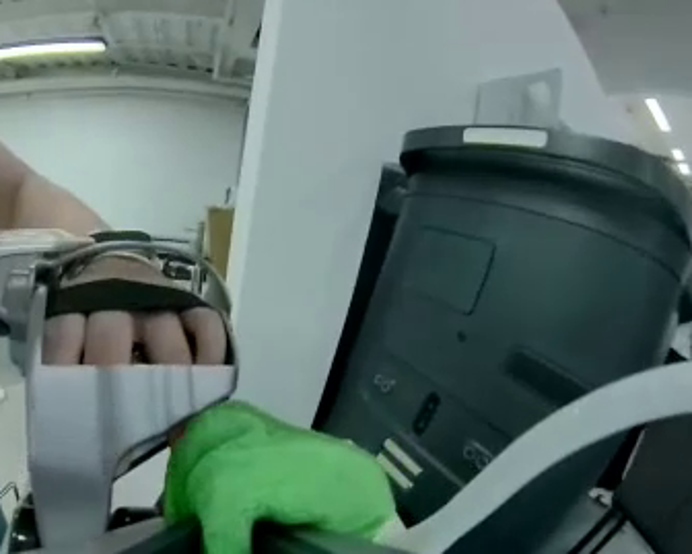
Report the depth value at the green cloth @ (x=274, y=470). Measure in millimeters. About 69 mm
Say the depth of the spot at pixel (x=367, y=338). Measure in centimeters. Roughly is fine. About 71 cm
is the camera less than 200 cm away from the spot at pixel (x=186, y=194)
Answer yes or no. No
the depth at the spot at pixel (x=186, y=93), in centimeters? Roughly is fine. About 299 cm
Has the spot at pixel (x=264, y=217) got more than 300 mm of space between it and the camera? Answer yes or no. Yes
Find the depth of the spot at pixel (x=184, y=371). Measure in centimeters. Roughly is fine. About 9 cm
